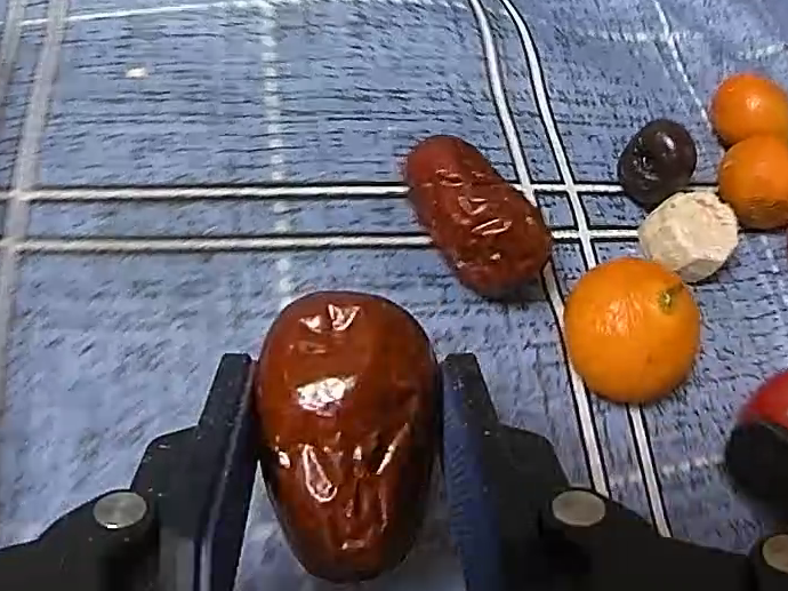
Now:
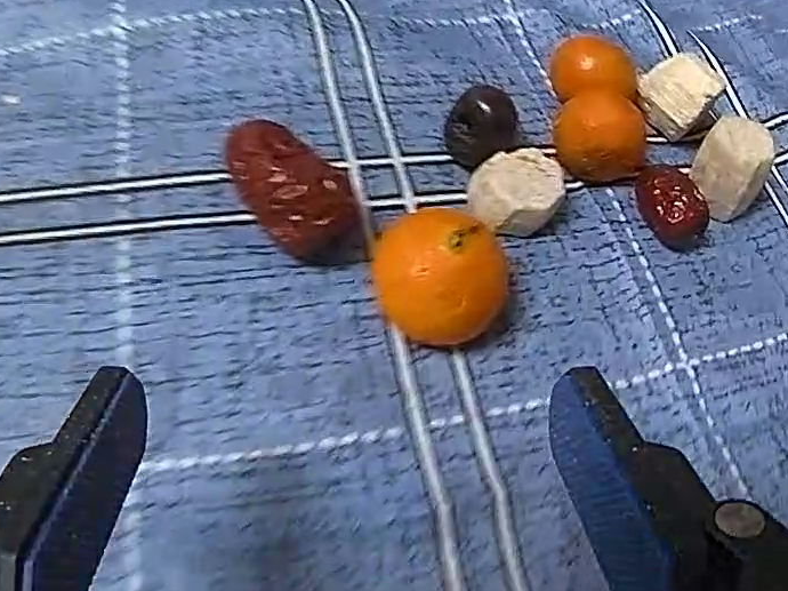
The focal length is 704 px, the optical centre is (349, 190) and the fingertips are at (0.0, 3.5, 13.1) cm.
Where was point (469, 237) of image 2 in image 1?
[678, 296]
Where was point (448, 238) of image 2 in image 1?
[659, 296]
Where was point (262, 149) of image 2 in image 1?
[459, 174]
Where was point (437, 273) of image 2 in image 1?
[647, 334]
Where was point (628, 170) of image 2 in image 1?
[785, 221]
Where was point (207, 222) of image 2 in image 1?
[377, 243]
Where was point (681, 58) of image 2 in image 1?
out of view
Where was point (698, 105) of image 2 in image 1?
out of view
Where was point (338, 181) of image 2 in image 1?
[534, 215]
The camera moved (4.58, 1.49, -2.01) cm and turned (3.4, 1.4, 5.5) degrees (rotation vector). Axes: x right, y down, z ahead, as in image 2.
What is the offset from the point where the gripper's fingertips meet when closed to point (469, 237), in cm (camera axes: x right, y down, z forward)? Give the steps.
In image 1: (678, 296)
Lens distortion: too large to triangulate
Depth ≈ 17.1 cm
Right of the camera = (x - centre x) · depth / focal length = (469 - 349) · 17.1 / 704 = 2.9 cm
Down from the camera = (y - centre y) · depth / focal length = (237 - 190) · 17.1 / 704 = 1.1 cm
Offset = (right, down, depth) - fingertips = (2.9, 1.1, 17.1) - (0.0, 3.5, 13.1) = (2.9, -2.4, 4.0) cm
Would the fingertips close on that exact spot? no
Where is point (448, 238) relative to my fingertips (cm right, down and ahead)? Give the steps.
In image 1: (659, 296)
Lens distortion: too large to triangulate
Depth ≈ 17.0 cm
Right of the camera = (x - centre x) · depth / focal length = (448 - 349) · 17.0 / 704 = 2.4 cm
Down from the camera = (y - centre y) · depth / focal length = (238 - 190) · 17.0 / 704 = 1.2 cm
Offset = (right, down, depth) - fingertips = (2.4, 1.2, 17.0) - (0.0, 3.5, 13.1) = (2.4, -2.3, 3.9) cm
Would the fingertips close on that exact spot? no
